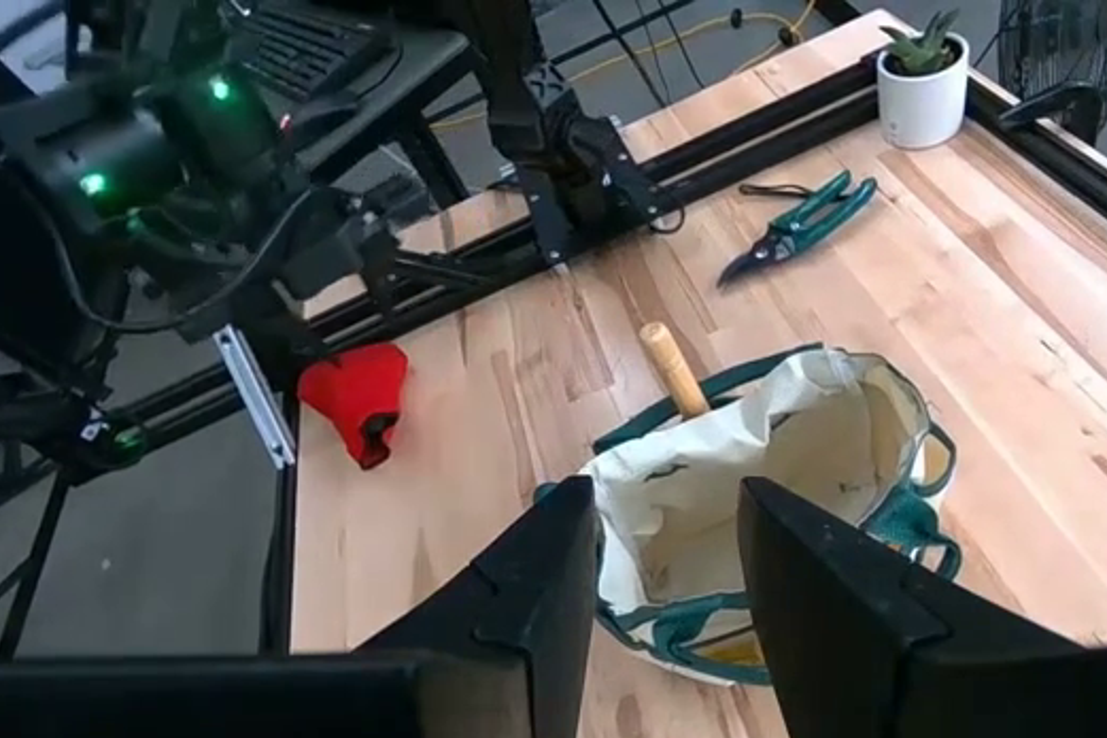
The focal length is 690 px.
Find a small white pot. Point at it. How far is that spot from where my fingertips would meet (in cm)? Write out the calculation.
Where the fingertips would meet: pixel (679, 499), depth ≈ 10.9 cm
Small white pot: pixel (923, 103), depth ≈ 61.2 cm
Forward = object depth - fingertip depth = 61.2 - 10.9 = 50.3 cm
Right of the fingertips ≈ 26.7 cm
Down from the fingertips ≈ -26.8 cm
Total distance = sqrt(forward^2 + right^2 + down^2) = sqrt(50.3^2 + 26.7^2 + (-26.8)^2) = 62.9 cm
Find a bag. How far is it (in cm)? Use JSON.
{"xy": [833, 432], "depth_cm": 39.6}
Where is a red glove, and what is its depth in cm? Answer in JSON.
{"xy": [351, 383], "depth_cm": 62.8}
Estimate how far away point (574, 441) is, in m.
0.574
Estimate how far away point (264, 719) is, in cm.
3.6
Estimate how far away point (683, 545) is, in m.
0.450
